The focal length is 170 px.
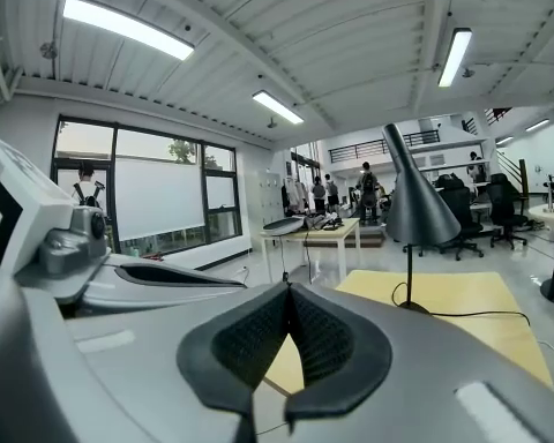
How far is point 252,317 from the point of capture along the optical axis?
0.078m

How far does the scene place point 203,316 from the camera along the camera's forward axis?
0.067 meters

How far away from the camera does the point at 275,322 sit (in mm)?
94

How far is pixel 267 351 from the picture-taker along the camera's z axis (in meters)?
0.089
